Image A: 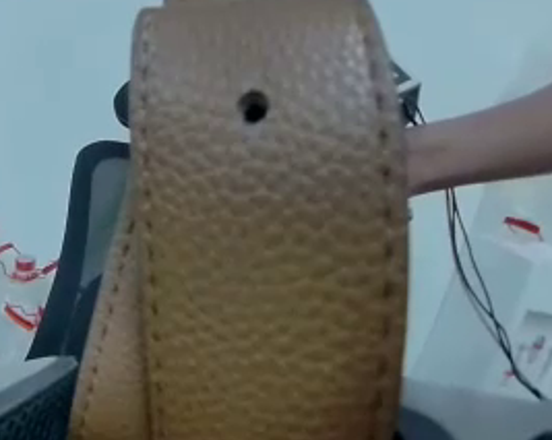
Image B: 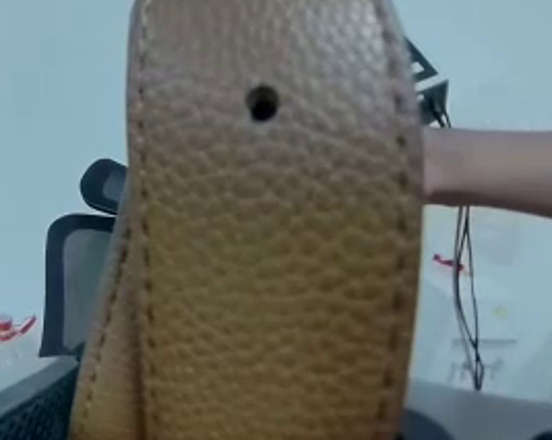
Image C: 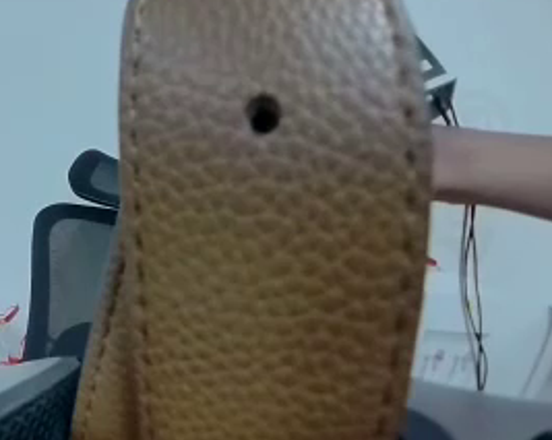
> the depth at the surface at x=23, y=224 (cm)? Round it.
The range from the camera to the surface at x=23, y=224 is 80 centimetres.
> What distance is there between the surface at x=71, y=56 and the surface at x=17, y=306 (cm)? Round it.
The distance separating the surface at x=71, y=56 and the surface at x=17, y=306 is roughly 83 centimetres.
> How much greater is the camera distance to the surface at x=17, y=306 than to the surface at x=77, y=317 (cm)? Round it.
The surface at x=17, y=306 is farther from the camera than the surface at x=77, y=317 by 15 centimetres.
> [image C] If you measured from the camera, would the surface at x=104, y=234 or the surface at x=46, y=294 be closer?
Between the surface at x=104, y=234 and the surface at x=46, y=294, the one closer to the camera is the surface at x=46, y=294.
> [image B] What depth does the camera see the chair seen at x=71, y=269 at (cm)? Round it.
In camera coordinates, the chair seen at x=71, y=269 has a depth of 61 centimetres.
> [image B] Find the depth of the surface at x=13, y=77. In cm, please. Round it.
The estimated depth of the surface at x=13, y=77 from the camera is 74 centimetres.
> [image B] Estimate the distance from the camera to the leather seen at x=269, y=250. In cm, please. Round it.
In camera coordinates, the leather seen at x=269, y=250 has a depth of 6 centimetres.
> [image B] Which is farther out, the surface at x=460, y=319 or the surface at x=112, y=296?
Of the surface at x=460, y=319 and the surface at x=112, y=296, the one with the larger depth is the surface at x=460, y=319.
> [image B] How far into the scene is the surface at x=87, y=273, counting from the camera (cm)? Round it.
The depth of the surface at x=87, y=273 is 62 centimetres.
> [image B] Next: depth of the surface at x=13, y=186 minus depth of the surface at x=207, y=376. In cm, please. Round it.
The additional distance from the camera to the surface at x=13, y=186, beyond the surface at x=207, y=376, is 73 centimetres.
